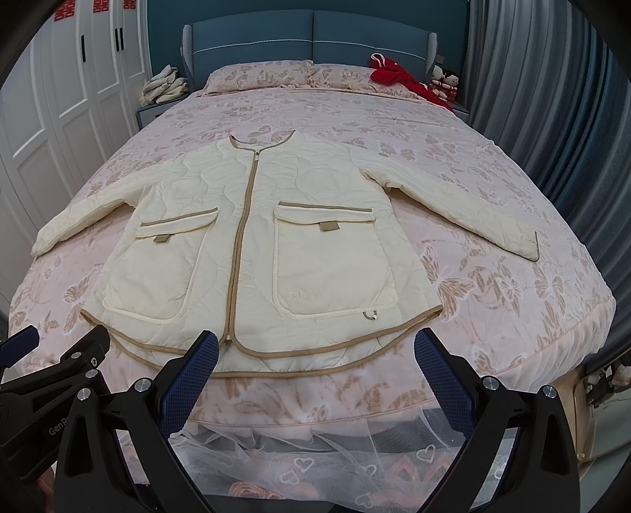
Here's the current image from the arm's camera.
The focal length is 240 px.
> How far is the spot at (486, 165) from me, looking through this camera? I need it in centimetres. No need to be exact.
Roughly 68 cm from the viewpoint.
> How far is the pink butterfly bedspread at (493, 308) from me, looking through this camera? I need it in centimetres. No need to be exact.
Roughly 31 cm from the viewpoint.
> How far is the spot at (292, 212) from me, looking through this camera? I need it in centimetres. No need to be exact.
Roughly 39 cm from the viewpoint.
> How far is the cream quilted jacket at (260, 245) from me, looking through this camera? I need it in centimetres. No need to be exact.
Roughly 34 cm from the viewpoint.
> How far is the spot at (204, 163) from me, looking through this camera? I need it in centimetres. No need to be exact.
Roughly 51 cm from the viewpoint.
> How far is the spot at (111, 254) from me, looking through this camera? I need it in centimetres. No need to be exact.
Roughly 32 cm from the viewpoint.
